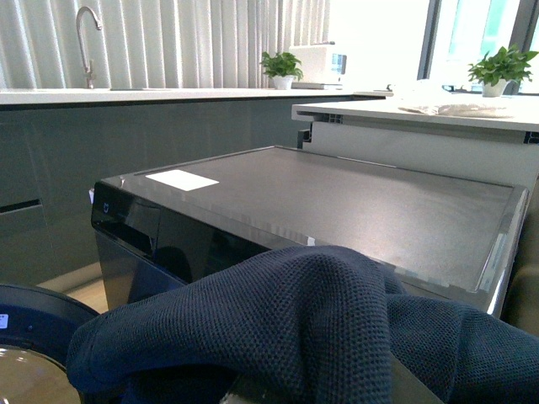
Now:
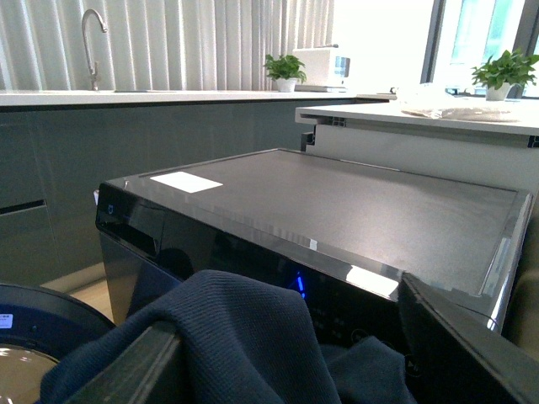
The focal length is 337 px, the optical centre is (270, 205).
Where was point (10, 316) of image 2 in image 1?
[5, 316]
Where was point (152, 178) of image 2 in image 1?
[148, 177]
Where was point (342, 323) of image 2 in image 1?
hidden
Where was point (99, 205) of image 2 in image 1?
[95, 204]
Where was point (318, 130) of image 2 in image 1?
[315, 127]
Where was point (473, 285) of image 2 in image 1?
[470, 281]
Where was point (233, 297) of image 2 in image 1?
on the gripper
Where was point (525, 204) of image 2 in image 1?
[521, 200]
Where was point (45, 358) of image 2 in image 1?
[42, 358]
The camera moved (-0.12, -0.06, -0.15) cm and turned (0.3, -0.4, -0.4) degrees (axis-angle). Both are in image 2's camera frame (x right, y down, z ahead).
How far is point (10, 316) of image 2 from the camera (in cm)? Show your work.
Same point in image 1: (5, 316)
Lens distortion: small
Without the rotation = (5, 316) rotated by (-0.3, 0.4, 0.4) degrees = (8, 316)
Disparity in x = 8 - 10 = -2 px, too small to triangulate
Depth ~ 47.3 cm
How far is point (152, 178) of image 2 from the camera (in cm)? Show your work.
Same point in image 1: (148, 177)
Lens distortion: small
Without the rotation = (148, 177) rotated by (-0.3, 0.4, 0.4) degrees = (151, 178)
Disparity in x = 151 - 152 = -1 px, too small to triangulate
Depth ~ 58.8 cm
